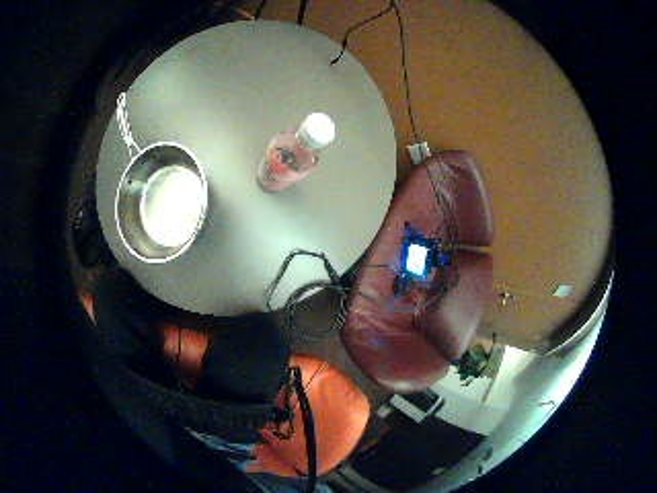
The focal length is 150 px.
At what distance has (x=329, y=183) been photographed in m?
0.376

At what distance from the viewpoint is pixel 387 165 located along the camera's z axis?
1.588ft

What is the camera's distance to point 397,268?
0.501 meters

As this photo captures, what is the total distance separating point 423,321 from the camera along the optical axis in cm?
59.9

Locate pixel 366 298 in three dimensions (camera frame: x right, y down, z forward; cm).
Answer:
(9.3, 17.4, 41.6)

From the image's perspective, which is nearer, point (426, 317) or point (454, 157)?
point (454, 157)

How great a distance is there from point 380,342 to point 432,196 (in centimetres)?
55.0

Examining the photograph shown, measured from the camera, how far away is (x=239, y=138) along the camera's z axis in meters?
0.252

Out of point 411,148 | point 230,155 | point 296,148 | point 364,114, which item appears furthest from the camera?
point 411,148

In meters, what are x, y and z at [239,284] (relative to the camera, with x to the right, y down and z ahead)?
(-0.190, 0.095, 0.275)

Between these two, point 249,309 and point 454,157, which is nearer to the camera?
point 249,309

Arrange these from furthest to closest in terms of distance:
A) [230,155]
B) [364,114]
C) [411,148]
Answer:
[411,148]
[364,114]
[230,155]

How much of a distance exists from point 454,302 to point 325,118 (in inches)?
33.03

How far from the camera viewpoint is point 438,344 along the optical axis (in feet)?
1.757

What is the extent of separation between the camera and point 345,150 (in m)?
0.395

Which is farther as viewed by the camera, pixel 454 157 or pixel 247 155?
pixel 454 157

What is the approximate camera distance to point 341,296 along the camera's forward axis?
15.76 inches

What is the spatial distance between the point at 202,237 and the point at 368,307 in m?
0.435

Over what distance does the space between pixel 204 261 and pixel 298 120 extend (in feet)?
1.235

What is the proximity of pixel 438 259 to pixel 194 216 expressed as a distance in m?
0.651

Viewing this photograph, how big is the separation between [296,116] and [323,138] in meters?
0.285

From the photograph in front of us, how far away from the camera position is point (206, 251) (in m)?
0.237

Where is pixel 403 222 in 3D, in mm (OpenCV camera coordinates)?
(240, -50, 504)
